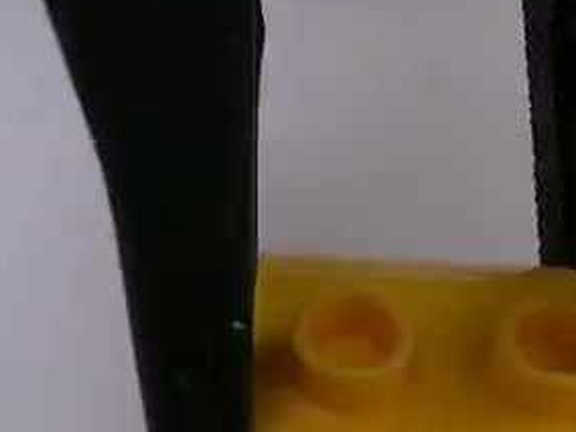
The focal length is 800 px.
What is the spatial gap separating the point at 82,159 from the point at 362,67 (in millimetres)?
72

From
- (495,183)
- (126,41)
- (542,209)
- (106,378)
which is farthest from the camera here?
(495,183)

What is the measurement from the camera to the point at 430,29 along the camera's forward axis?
0.222 m

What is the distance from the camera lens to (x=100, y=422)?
130mm

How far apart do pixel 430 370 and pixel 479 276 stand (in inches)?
0.44

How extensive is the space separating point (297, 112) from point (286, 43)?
0.102 ft

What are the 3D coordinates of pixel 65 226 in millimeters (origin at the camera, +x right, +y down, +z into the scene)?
(-43, 3, 165)

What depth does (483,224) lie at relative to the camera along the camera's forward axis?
16.3 centimetres

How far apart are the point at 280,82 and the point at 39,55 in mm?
59

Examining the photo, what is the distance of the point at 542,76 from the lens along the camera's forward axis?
10.0 centimetres

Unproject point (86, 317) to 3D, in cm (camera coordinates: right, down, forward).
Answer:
(-3.5, 1.8, 14.7)

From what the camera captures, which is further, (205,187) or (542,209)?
(542,209)

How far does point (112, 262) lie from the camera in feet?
0.515

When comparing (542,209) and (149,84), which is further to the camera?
(542,209)

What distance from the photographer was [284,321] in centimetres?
6.9

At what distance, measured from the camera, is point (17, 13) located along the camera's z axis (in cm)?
22.8

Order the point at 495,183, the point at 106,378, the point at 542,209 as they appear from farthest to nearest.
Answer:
the point at 495,183, the point at 106,378, the point at 542,209

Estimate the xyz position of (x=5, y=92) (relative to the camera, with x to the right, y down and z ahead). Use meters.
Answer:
(-0.064, -0.028, 0.200)

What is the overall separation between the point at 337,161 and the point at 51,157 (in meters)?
0.061

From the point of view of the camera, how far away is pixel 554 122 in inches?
3.74

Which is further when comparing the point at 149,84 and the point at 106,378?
the point at 106,378

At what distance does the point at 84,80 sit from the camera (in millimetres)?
53
